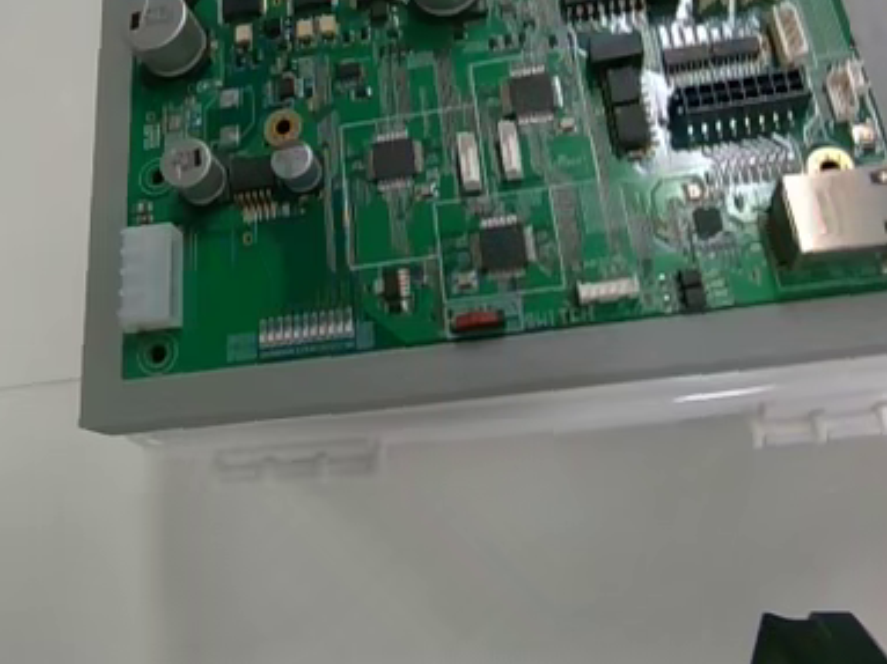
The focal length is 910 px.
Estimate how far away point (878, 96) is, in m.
0.189
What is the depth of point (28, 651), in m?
0.344
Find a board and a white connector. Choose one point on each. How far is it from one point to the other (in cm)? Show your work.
Board: at (390, 234), depth ≈ 20.6 cm
White connector: at (154, 260), depth ≈ 20.8 cm
Gap in the image plane ≈ 5.4 cm
Depth gap = 20.8 − 20.6 = 0.2 cm
Straight-line distance = √(gap in the image plane² + depth gap²) = √(5.4² + 0.2²) = 5.4 cm
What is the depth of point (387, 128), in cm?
21.5
